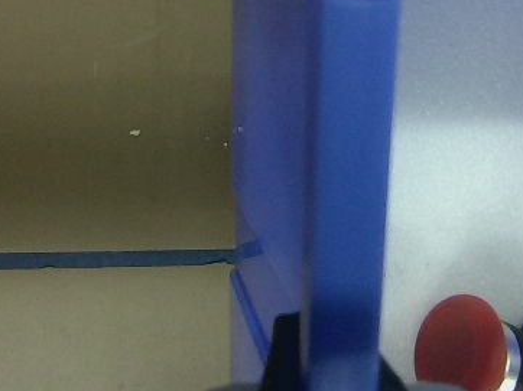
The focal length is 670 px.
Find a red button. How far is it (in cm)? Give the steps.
Position in the image: (461, 341)
Endpoints: (419, 327), (507, 362)
Apparent span = sqrt((507 - 419)^2 + (362 - 327)^2) = 95 px
Actual span ≈ 3.0 cm
Distance from the camera = focal length * actual span / apparent span = 670 * 3.0 / 95 = 21.2 cm
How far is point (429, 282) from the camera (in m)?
0.230
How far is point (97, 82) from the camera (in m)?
0.356
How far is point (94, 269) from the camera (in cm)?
37.9
